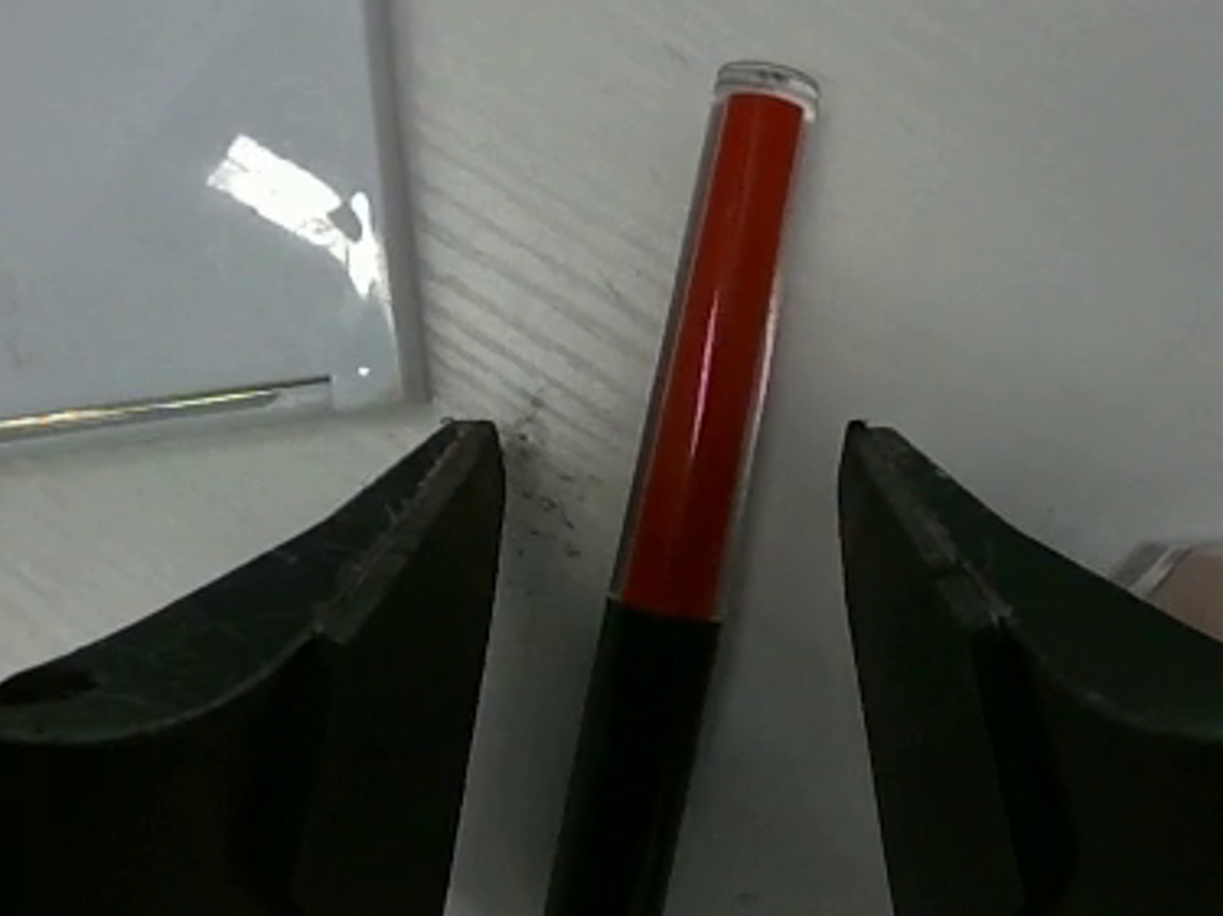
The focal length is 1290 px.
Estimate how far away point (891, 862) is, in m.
0.114
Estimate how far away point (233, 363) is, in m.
0.148
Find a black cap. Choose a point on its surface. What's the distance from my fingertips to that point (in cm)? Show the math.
Where the fingertips would meet: pixel (664, 452), depth ≈ 14.9 cm
Black cap: pixel (637, 787), depth ≈ 14.4 cm
Forward = object depth − fingertip depth = 14.4 − 14.9 = -0.5 cm
Right of the fingertips ≈ -0.3 cm
Down from the fingertips ≈ 3.7 cm
Straight-line distance = √(forward² + right² + down²) = √((-0.5)² + (-0.3)² + 3.7²) = 3.7 cm
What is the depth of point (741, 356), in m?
0.151
